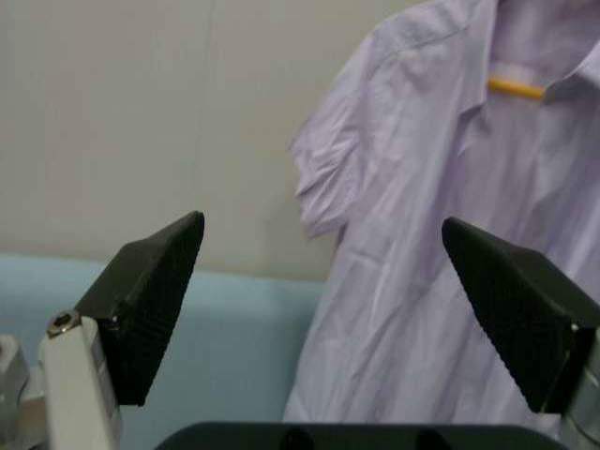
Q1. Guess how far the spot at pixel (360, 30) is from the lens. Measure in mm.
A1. About 715 millimeters.

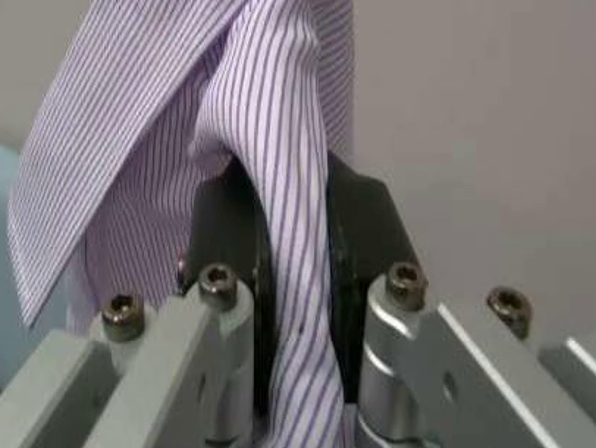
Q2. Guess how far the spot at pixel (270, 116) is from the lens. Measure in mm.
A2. About 117 millimeters.

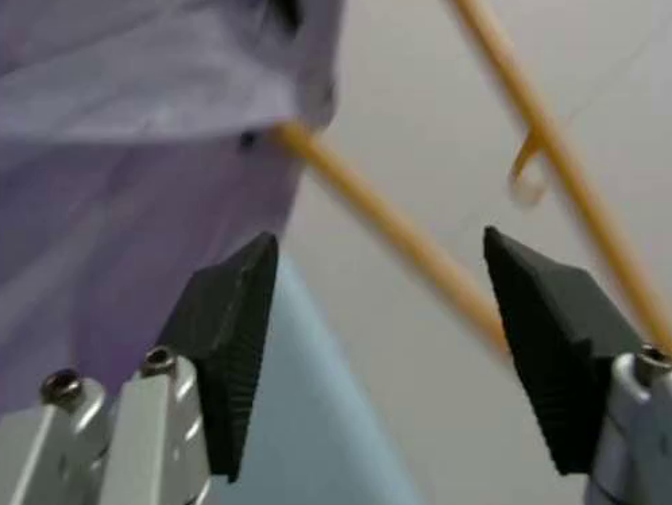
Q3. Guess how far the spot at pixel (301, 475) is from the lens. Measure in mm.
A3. About 553 millimeters.

